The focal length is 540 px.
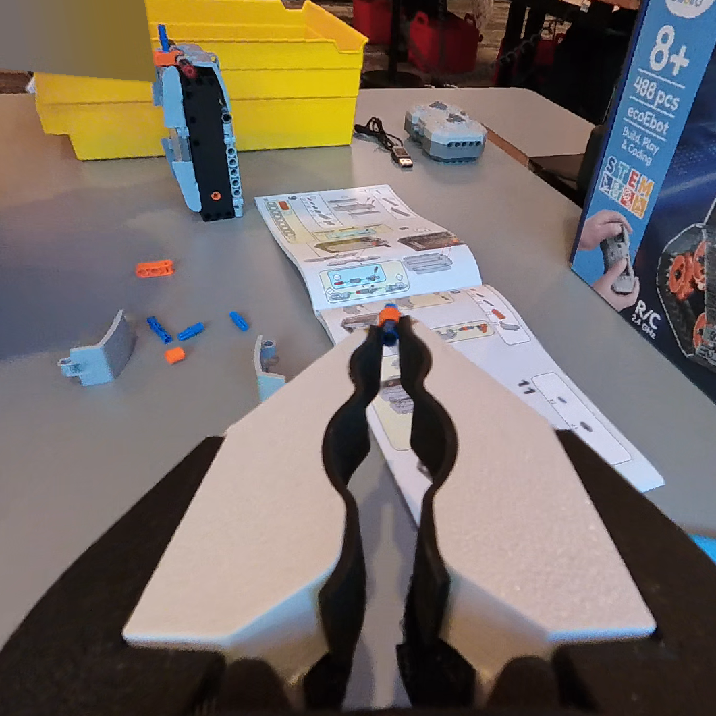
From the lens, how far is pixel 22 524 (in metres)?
0.234

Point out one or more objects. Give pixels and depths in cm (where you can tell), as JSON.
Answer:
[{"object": "yellow bin", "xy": [268, 77], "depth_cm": 52.4}, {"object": "open instruction booklet", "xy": [424, 289], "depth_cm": 37.7}, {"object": "tiny blue-and-orange pin", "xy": [388, 315]}]

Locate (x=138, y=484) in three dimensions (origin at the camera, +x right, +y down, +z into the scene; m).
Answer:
(-0.097, 0.058, 0.250)

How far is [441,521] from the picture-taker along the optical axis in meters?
0.077

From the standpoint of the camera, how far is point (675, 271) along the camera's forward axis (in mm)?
311

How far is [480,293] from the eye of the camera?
0.368m

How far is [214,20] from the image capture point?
0.656 meters

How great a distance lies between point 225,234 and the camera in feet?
1.420

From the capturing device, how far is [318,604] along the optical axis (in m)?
0.069

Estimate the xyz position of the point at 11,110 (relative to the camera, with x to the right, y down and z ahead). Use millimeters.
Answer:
(-367, -264, 624)

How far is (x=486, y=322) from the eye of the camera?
1.123 ft
